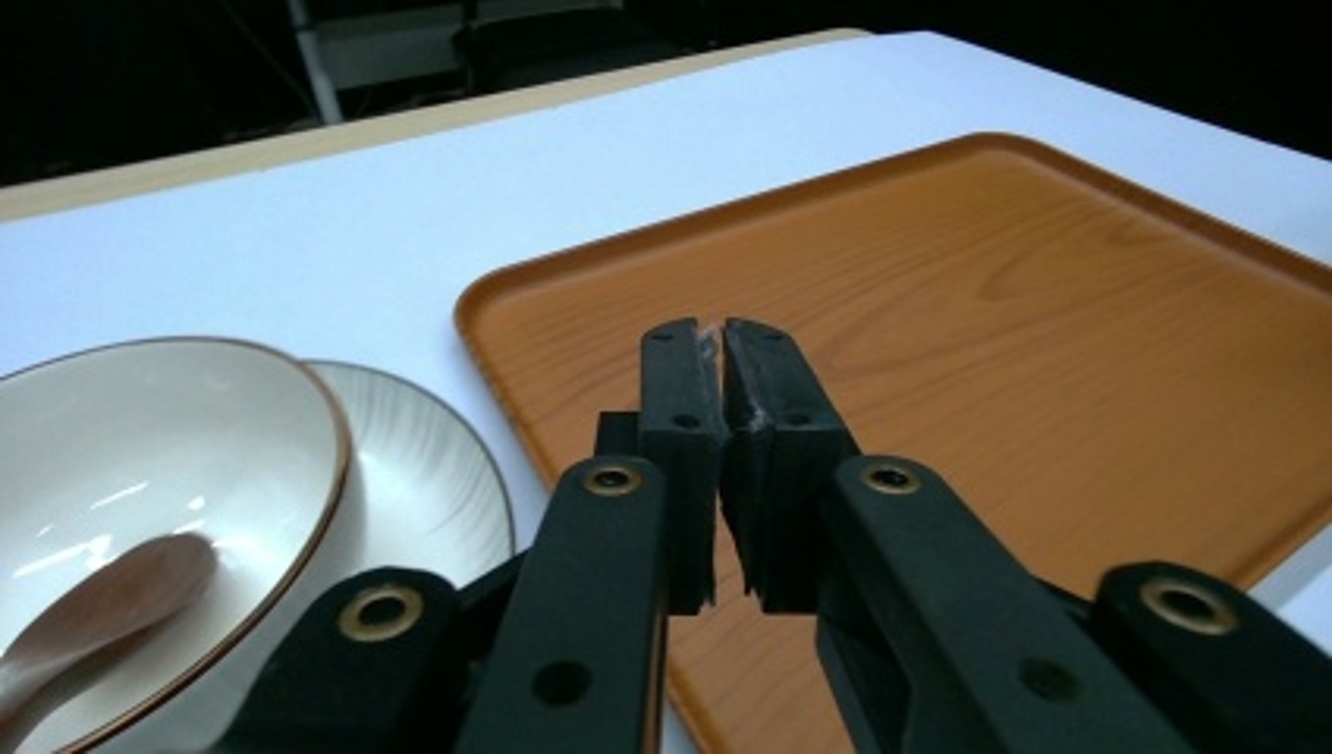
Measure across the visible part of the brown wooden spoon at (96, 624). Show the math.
Actual size ≈ 1.6 cm
Opposite edges: (72, 590), (110, 644)
Size in pixels = √((110 − 72)² + (644 − 590)²) = 66 px
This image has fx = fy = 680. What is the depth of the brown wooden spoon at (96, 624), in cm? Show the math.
Depth = focal length × actual size / size in pixels = 680 × 1.6 / 66 = 16.5 cm
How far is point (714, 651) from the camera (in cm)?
19.5
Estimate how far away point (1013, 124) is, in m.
0.484
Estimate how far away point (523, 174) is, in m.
0.418
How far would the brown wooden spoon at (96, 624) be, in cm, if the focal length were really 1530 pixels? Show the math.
Depth = focal length × actual size / size in pixels = 1530 × 1.6 / 66 = 37.1 cm
